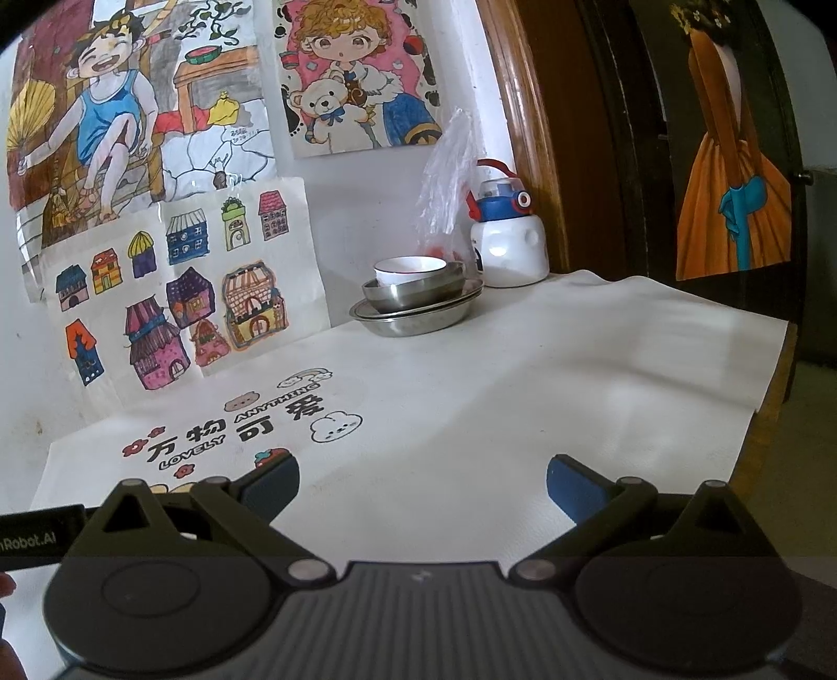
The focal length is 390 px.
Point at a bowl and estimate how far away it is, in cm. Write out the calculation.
Position in the image: (443, 284)
Endpoints: (367, 299), (464, 279)
Apparent size = sqrt((464 - 367)**2 + (299 - 279)**2) = 99 px
Physical size ~ 11.4 cm
Depth = focal length * physical size / apparent size = 390 * 11.4 / 99 = 44.9 cm
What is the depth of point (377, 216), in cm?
53.9
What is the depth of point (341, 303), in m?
0.538
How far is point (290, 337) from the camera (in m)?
0.500
